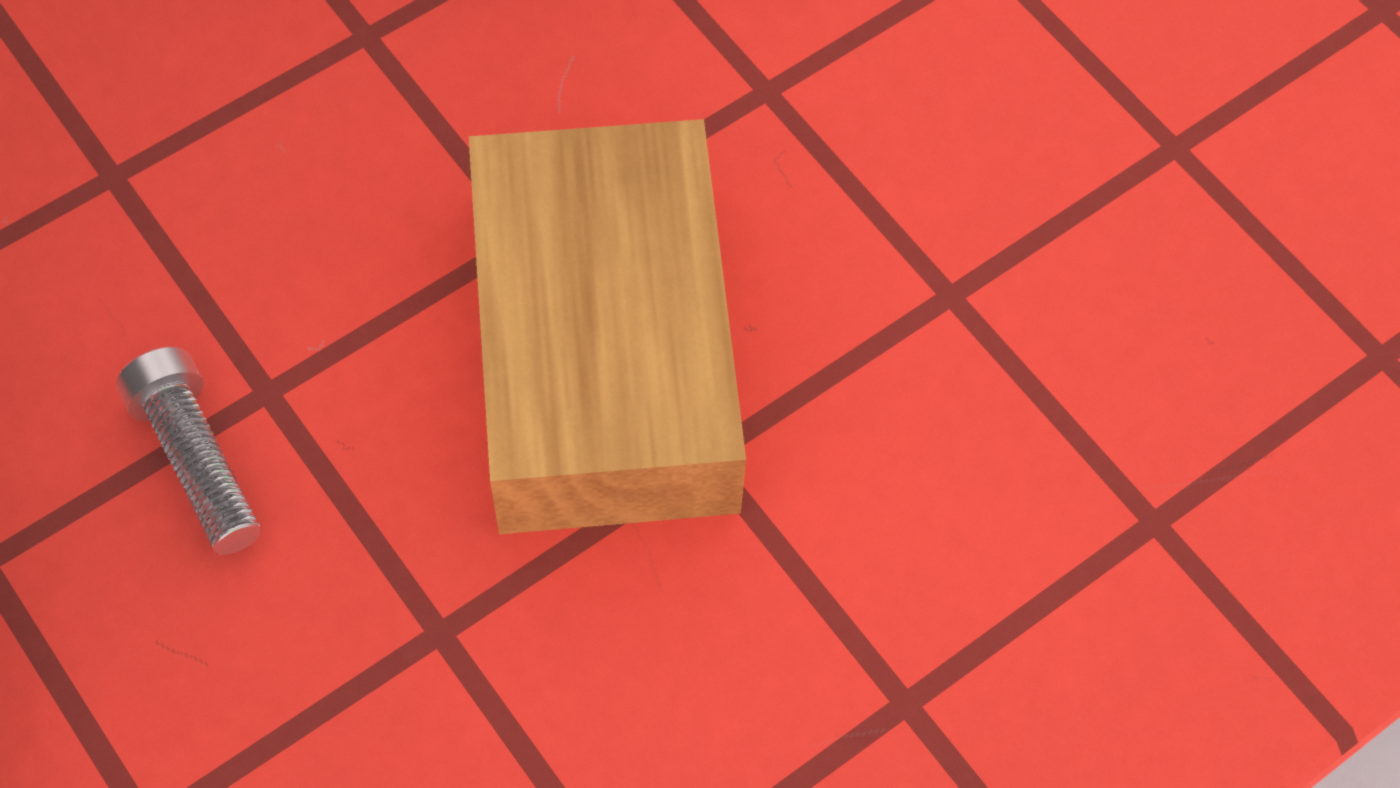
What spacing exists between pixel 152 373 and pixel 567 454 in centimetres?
6.7

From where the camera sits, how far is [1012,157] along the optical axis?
35.2 centimetres

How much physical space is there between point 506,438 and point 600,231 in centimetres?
3.8

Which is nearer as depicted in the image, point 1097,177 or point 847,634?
point 847,634

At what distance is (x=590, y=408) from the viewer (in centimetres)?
30.6

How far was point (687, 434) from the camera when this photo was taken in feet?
0.998

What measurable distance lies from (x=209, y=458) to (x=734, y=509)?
81mm

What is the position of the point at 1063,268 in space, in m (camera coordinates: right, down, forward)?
(0.061, -0.021, 0.342)

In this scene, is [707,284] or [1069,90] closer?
[707,284]

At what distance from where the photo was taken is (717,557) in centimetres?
31.7

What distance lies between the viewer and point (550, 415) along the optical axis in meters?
0.305

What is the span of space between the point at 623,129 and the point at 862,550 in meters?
0.077

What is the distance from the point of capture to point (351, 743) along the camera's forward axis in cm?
30.2

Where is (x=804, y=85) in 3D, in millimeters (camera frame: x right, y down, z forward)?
(18, -54, 357)

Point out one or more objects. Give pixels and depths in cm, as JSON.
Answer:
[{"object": "block", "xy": [604, 328], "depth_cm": 31.2}]

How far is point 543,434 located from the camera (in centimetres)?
30.4

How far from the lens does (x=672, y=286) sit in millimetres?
315

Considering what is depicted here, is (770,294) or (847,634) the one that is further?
(770,294)
